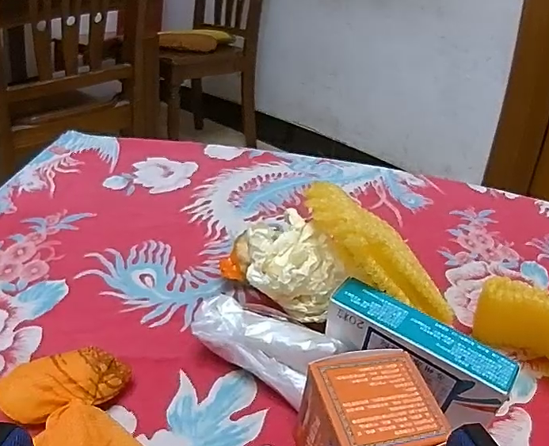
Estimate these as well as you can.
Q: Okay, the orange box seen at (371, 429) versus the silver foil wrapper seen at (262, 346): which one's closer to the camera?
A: orange box
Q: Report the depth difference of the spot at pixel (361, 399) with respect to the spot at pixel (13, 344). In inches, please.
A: -2.4
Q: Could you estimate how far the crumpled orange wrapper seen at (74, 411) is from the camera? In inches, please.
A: 7.0
